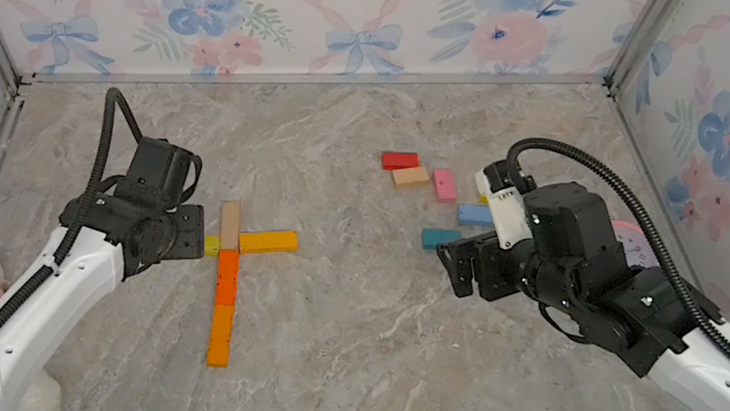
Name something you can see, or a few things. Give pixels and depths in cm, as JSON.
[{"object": "amber yellow block", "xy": [248, 243], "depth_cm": 98.9}, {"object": "natural wood block", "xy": [230, 219], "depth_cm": 101.7}, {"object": "red-orange block", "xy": [226, 275], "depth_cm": 96.7}, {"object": "orange small block", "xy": [220, 343], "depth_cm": 89.6}, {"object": "tan wood block", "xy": [404, 177], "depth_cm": 107.2}, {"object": "red block", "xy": [391, 160], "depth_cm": 111.3}]
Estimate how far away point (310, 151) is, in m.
1.119
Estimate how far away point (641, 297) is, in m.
0.530
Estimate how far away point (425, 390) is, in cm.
86.3
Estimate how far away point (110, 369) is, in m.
0.876
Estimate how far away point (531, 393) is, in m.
0.864
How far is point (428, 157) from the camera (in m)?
1.111
